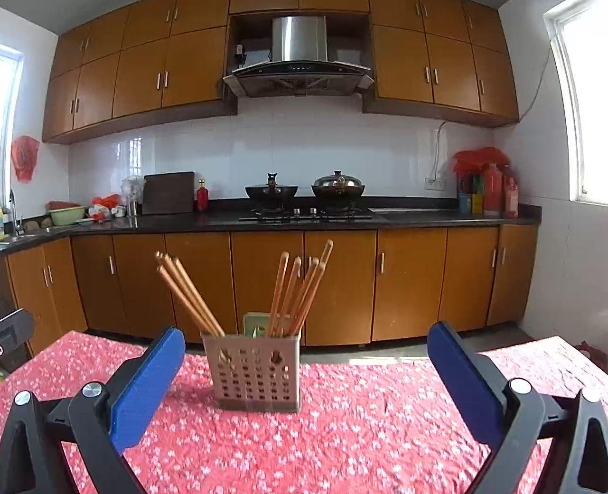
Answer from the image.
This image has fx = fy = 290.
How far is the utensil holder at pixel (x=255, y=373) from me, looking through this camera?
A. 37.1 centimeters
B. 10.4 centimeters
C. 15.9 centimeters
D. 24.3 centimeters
A.
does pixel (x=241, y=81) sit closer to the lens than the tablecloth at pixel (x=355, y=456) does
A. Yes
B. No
B.
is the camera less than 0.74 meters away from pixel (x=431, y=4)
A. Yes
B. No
B.
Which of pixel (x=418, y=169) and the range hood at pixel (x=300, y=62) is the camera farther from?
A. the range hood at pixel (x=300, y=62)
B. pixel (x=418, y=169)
B.
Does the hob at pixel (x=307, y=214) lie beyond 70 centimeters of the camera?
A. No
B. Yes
B.
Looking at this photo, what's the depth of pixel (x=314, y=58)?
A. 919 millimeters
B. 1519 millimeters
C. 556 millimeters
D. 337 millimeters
B.
